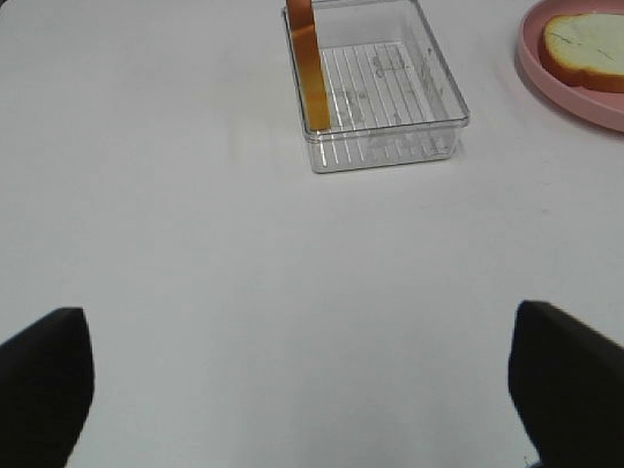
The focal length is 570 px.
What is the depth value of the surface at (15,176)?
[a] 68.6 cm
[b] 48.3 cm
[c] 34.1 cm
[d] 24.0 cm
b

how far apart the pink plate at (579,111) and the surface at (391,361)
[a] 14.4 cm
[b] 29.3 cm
b

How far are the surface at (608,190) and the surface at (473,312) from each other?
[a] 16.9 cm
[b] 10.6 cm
a

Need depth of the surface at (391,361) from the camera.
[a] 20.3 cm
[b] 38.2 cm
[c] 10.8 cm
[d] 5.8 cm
b

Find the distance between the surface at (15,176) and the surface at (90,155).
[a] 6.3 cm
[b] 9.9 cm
a

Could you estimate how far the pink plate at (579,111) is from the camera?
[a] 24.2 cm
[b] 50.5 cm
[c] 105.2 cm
b

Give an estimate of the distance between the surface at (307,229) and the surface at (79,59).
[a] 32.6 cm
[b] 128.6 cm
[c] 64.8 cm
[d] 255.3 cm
a

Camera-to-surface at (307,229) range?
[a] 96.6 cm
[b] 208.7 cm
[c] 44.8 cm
c

